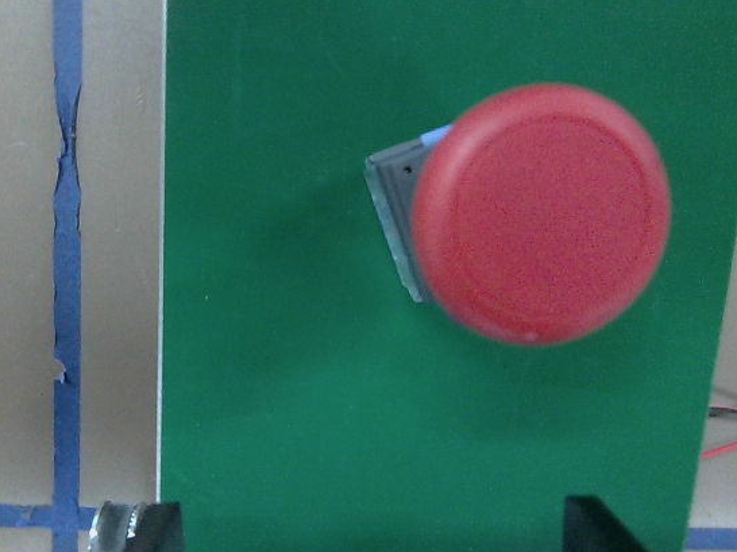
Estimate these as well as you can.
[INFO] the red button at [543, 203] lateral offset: 3.0 cm right.
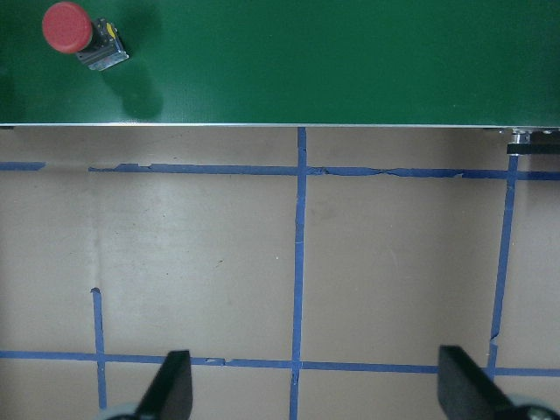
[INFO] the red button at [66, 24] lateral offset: 18.6 cm left.
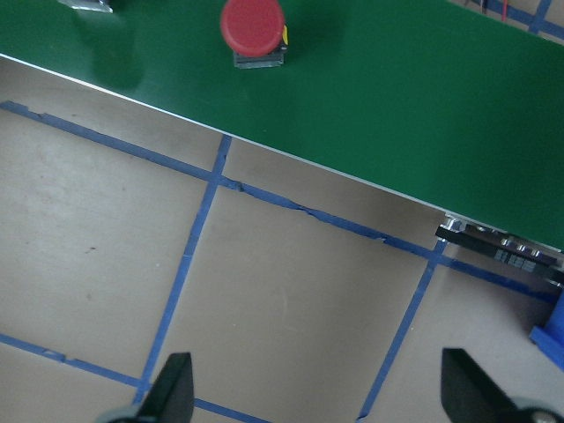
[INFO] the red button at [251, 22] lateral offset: 3.3 cm left.
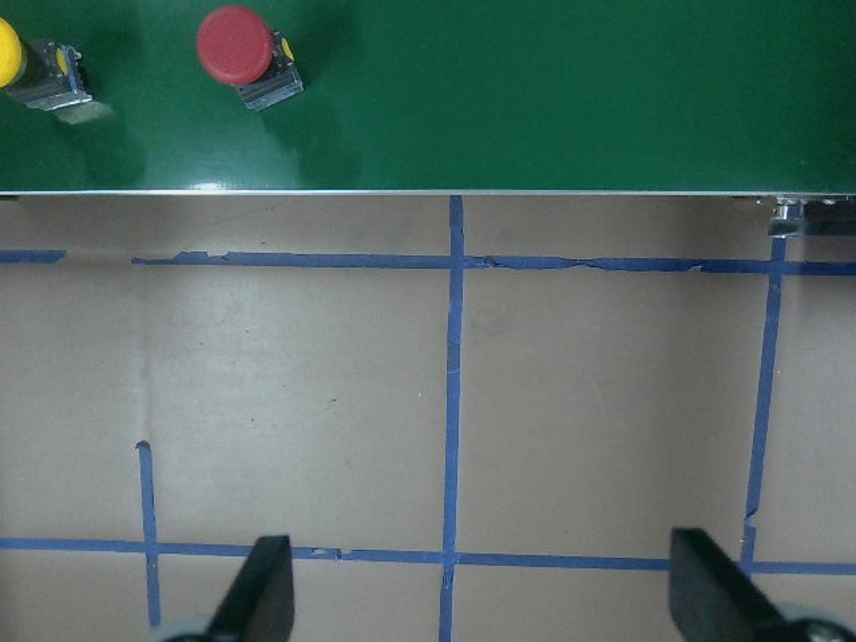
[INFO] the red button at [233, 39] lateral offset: 11.7 cm left.
